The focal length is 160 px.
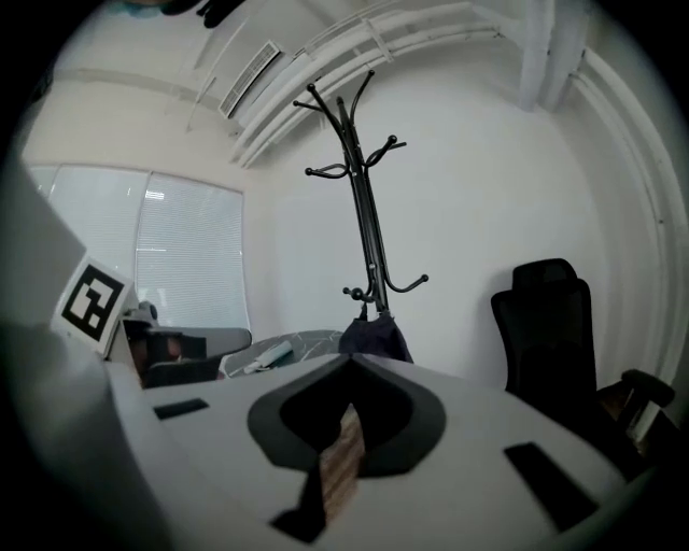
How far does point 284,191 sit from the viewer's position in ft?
5.280

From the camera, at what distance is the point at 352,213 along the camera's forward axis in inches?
45.50

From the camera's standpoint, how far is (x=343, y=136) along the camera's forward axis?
0.388 metres

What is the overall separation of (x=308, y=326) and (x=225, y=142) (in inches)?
98.37

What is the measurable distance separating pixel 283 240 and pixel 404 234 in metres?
1.199

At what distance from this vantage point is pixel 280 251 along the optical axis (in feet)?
5.328

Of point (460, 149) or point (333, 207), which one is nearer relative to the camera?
point (460, 149)

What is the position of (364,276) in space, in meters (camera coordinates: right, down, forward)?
(0.120, 0.015, 1.116)

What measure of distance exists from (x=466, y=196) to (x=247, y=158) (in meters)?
2.282

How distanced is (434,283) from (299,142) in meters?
1.983

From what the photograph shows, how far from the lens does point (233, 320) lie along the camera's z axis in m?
1.425

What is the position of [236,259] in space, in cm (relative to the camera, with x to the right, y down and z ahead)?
(-118.0, -14.8, 153.5)

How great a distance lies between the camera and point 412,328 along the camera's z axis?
3.055 feet

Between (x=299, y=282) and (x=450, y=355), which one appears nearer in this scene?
(x=450, y=355)

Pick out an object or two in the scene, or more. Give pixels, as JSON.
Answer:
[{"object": "cap", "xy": [375, 335]}]

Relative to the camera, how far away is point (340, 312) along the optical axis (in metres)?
1.236

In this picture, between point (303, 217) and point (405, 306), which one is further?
point (303, 217)

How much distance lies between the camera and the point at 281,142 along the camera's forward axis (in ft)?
5.691
